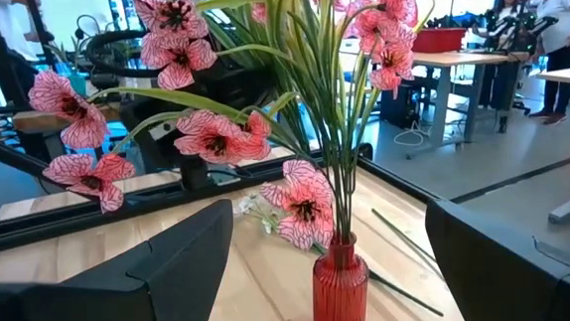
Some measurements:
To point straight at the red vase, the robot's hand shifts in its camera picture down.
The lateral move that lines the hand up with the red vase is 23 millimeters to the right.
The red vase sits 319 millimeters from the camera.
